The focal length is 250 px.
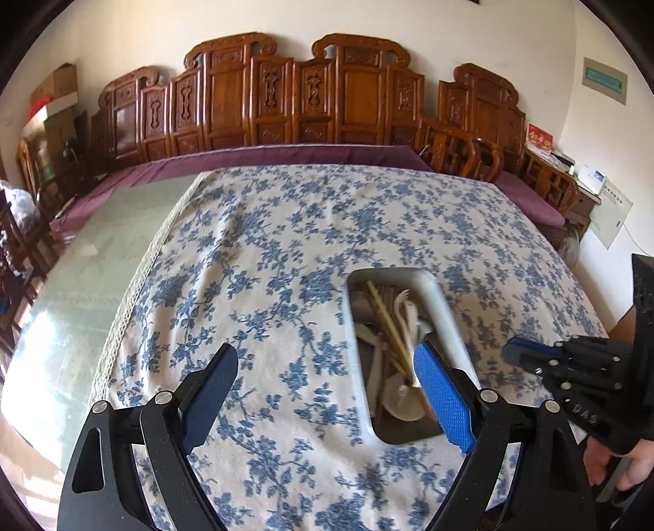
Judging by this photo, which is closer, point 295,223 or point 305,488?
point 305,488

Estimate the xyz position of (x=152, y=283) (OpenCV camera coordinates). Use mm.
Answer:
(-286, 9, 341)

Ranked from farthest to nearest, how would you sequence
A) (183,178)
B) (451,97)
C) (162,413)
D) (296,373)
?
(451,97)
(183,178)
(296,373)
(162,413)

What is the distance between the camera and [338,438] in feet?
0.722

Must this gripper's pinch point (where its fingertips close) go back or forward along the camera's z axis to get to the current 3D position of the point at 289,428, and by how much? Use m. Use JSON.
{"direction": "forward", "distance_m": 0.093}

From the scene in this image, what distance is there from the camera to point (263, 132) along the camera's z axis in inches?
44.38

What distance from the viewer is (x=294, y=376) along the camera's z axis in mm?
268

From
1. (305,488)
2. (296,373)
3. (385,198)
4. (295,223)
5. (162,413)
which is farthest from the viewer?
(385,198)

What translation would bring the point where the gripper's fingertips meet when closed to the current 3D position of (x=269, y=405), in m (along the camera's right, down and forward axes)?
(-0.061, 0.102, 0.110)

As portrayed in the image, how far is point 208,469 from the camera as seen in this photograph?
181 mm

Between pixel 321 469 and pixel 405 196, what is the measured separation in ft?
1.872

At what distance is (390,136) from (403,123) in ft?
0.340

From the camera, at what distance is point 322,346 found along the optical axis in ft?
0.971

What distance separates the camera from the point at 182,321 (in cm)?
30.2

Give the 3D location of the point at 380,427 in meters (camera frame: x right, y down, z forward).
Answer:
(0.051, 0.139, 0.202)

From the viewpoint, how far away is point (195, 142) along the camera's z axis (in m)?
1.104

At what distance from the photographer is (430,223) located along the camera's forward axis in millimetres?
495

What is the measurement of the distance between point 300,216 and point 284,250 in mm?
102

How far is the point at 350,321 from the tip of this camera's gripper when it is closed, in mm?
133

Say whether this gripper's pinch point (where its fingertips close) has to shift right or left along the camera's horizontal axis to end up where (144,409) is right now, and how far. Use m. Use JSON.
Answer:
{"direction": "left", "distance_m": 0.063}

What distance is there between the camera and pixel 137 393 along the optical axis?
22.1 cm

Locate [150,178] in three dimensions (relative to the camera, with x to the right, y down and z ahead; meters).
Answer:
(-0.847, -0.478, 0.920)

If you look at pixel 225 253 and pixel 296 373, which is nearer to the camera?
pixel 296 373

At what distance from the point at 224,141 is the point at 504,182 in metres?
1.507

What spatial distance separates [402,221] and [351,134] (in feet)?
3.049

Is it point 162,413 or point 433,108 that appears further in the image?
point 433,108

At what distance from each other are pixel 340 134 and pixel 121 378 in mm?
1330
